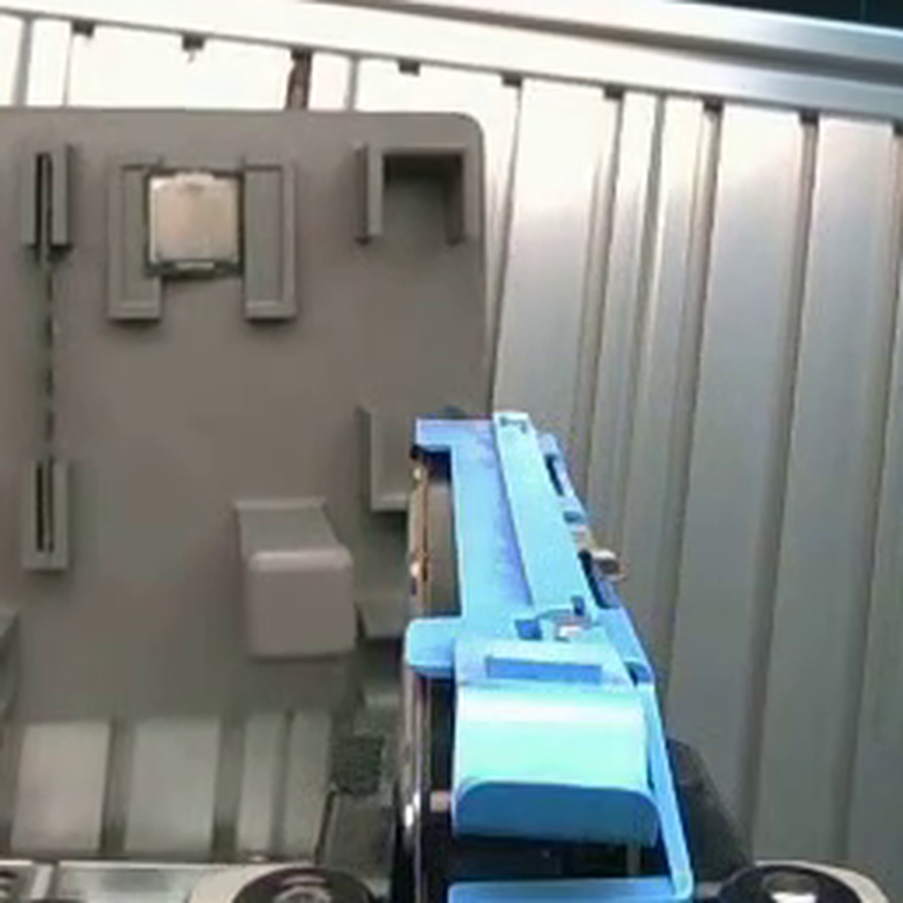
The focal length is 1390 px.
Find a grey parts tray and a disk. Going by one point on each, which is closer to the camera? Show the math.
Grey parts tray: pixel (187, 456), depth ≈ 49.4 cm
Disk: pixel (512, 596), depth ≈ 14.7 cm
Compare the depths: 14.7 < 49.4
Closer: disk
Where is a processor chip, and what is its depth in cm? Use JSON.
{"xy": [187, 218], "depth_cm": 48.8}
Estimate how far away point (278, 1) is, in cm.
51.0
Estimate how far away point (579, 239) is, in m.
0.526
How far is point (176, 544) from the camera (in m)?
0.494
